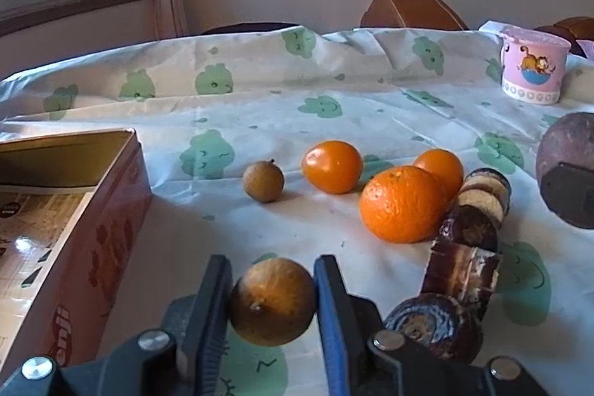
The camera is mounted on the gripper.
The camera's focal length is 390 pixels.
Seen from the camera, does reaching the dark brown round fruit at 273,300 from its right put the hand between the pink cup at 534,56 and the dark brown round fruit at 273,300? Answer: yes
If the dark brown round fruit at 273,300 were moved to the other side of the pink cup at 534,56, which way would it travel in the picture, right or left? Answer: right
